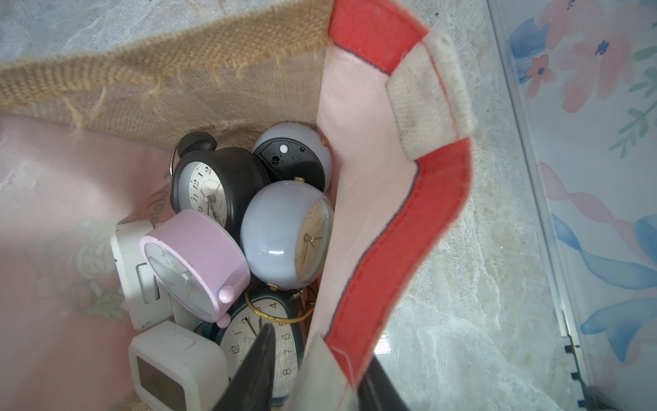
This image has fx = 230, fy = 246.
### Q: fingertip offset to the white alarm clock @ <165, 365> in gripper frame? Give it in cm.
11.4 centimetres left / 8.8 centimetres down / 4.0 centimetres forward

